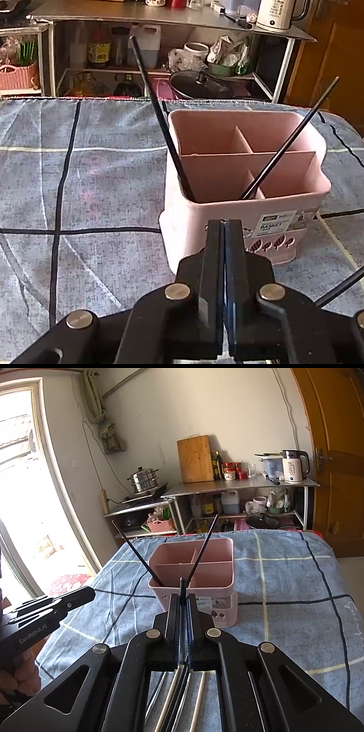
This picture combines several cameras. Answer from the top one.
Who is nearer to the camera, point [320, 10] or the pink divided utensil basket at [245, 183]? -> The pink divided utensil basket at [245, 183], it seems.
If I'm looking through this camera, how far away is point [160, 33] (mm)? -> That's 1414 millimeters.
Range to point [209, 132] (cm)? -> 31.1 centimeters from the camera.
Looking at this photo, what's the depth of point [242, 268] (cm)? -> It's about 9.2 centimeters away.
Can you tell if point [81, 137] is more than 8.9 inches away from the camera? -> Yes
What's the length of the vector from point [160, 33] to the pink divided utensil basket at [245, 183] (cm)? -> Around 133.8 centimeters.
